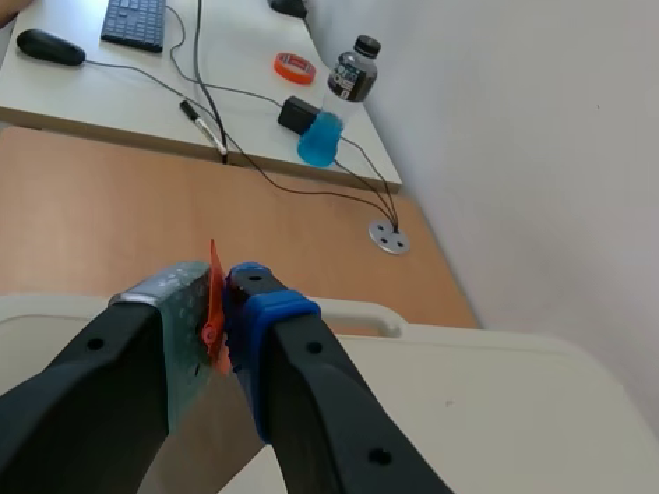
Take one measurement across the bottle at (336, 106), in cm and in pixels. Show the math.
True size: about 22.3 cm
Opposite edges: (308, 162), (372, 39)
Size in the image = sqrt((372 - 308)^2 + (162 - 39)^2) = 139 px
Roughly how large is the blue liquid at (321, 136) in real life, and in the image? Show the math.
True size: about 9.1 cm
Opposite edges: (312, 165), (329, 113)
Size in the image = sqrt((329 - 312)^2 + (165 - 113)^2) = 55 px
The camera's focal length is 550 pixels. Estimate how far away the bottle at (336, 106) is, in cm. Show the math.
Depth = focal length * true size / size in the image = 550 * 22.3 / 139 = 88.2 cm
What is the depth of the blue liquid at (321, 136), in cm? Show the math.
Depth = focal length * true size / size in the image = 550 * 9.1 / 55 = 91.0 cm
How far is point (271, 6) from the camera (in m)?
1.361
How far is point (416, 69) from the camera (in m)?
1.037
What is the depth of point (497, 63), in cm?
84.1
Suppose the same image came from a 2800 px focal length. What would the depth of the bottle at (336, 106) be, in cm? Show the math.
Depth = focal length * true size / size in the image = 2800 * 22.3 / 139 = 449.2 cm
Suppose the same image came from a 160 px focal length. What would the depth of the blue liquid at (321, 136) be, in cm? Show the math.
Depth = focal length * true size / size in the image = 160 * 9.1 / 55 = 26.5 cm
